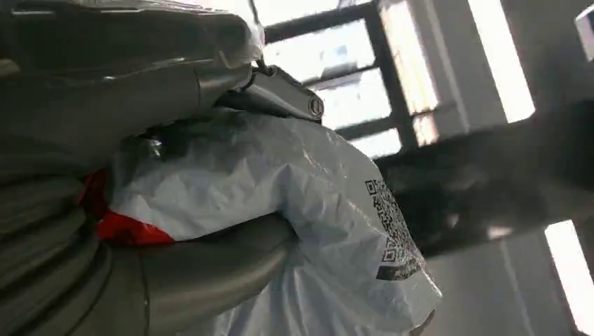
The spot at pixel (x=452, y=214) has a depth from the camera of 0.34 m.
